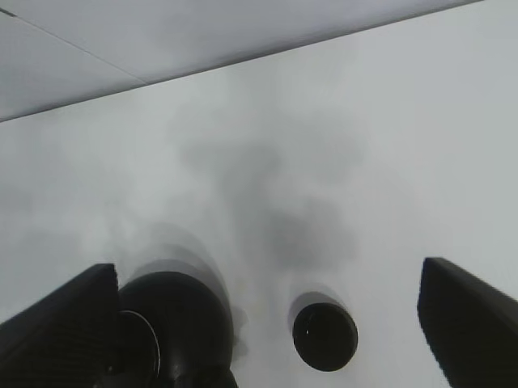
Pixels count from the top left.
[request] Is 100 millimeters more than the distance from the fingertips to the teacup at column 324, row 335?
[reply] No
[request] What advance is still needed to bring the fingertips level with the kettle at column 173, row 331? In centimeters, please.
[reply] Approx. 15.5 centimeters
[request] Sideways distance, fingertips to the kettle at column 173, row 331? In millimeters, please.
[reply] Left 64 millimeters
